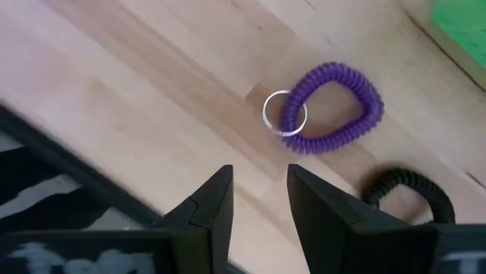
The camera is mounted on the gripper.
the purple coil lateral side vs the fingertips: right
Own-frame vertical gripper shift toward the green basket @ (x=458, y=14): up
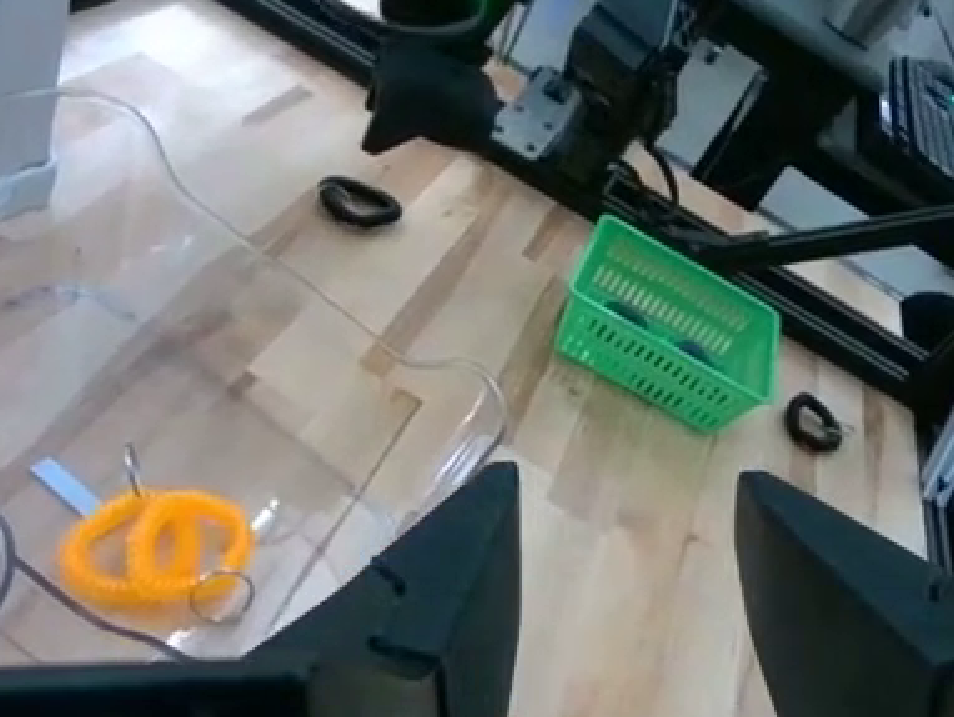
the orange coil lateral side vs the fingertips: left
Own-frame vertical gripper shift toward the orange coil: down
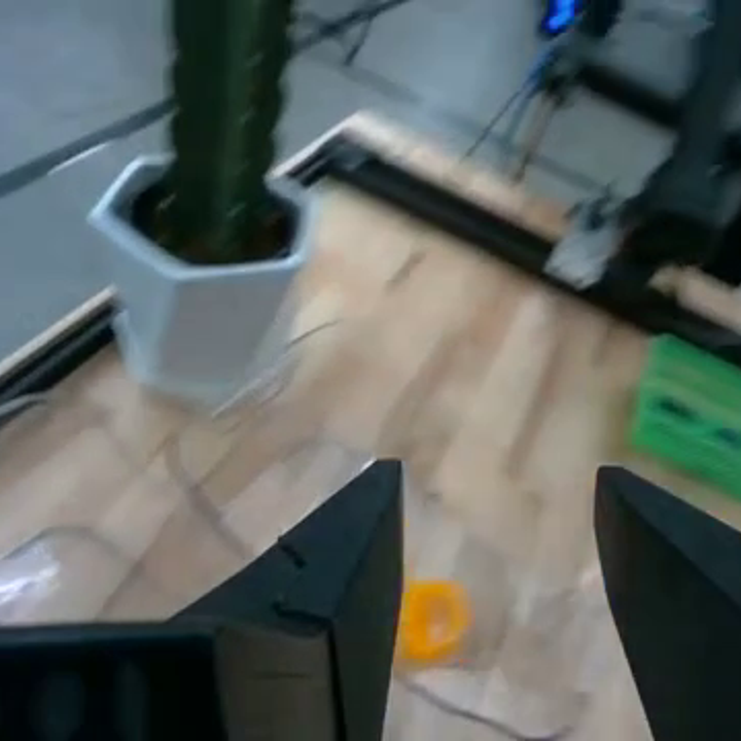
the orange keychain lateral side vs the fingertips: left
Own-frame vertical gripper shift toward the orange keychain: down
